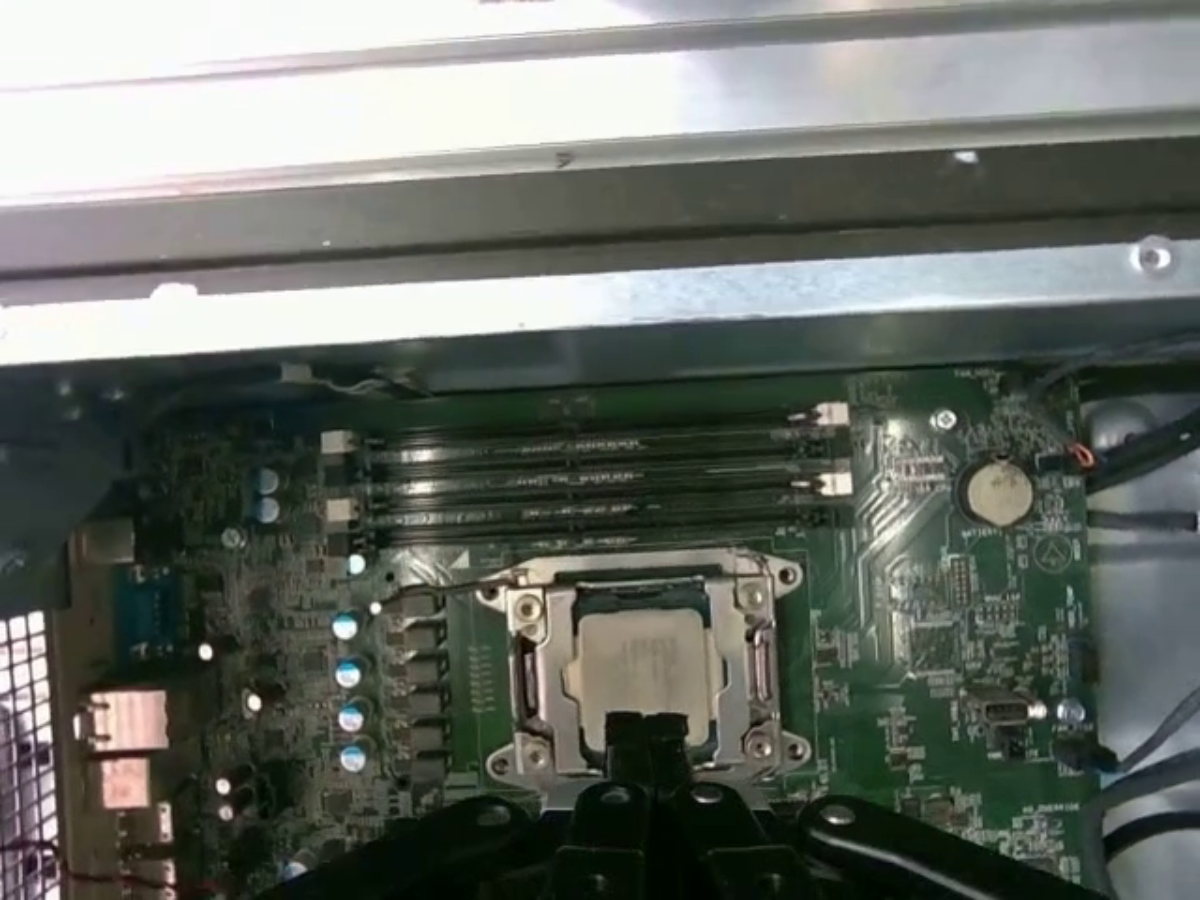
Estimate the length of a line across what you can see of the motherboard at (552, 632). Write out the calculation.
Actual size ≈ 30.4 cm
Edges: (116, 641), (1089, 622)
Size in pixels = sqrt((1089 - 116)^2 + (641 - 622)^2) = 973 px
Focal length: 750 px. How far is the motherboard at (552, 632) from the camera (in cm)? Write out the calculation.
Distance from the camera = focal length * actual size / size in pixels = 750 * 30.4 / 973 = 23.4 cm
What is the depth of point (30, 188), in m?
0.260
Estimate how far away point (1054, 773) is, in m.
0.233
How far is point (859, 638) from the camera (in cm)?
23.5
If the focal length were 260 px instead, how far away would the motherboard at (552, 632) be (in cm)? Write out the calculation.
Distance from the camera = focal length * actual size / size in pixels = 260 * 30.4 / 973 = 8.1 cm
